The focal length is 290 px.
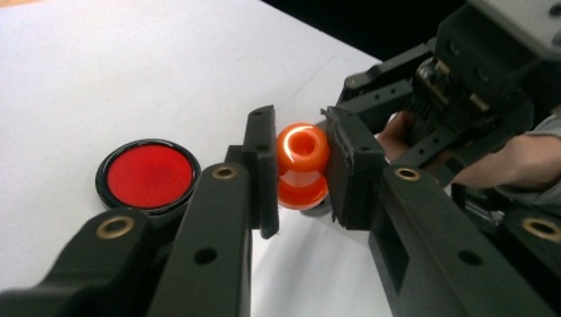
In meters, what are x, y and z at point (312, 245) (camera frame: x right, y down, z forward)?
(0.024, 0.065, 0.215)

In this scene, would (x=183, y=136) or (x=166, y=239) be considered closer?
(x=166, y=239)

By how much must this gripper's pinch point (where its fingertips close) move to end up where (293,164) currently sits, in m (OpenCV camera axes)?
(0.000, 0.007, -0.009)

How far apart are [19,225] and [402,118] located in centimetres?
25.6

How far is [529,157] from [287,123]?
0.20 metres

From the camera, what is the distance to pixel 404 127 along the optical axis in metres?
0.21

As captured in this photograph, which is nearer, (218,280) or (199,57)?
(218,280)

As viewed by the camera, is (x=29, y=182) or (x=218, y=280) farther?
(x=29, y=182)

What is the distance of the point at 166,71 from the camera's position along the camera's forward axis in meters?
0.30

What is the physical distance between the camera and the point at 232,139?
26.4 cm

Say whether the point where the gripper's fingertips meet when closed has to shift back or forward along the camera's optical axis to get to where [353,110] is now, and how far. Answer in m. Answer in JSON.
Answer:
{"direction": "forward", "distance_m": 0.057}

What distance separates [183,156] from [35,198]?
0.311 ft

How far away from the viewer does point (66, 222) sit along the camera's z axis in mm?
178

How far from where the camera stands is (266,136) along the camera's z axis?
85 mm

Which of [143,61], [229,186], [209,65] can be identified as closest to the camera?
[229,186]

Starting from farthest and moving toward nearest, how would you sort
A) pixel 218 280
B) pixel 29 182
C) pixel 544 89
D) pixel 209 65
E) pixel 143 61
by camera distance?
pixel 209 65 → pixel 143 61 → pixel 29 182 → pixel 544 89 → pixel 218 280

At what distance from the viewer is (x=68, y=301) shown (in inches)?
1.47

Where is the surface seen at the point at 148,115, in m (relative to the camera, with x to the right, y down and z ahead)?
(-0.117, -0.039, 0.255)

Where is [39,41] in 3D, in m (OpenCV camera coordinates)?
(-0.235, -0.114, 0.278)

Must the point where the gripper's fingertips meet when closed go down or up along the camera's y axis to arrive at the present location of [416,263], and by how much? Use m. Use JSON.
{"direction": "down", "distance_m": 0.025}

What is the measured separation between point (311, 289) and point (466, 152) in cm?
12.7

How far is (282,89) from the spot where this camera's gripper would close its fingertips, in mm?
245

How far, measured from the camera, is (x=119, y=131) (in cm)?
23.5

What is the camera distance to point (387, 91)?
0.17 meters

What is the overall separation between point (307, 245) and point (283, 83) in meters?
0.21

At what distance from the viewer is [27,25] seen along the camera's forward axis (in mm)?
288

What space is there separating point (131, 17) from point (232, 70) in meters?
0.15
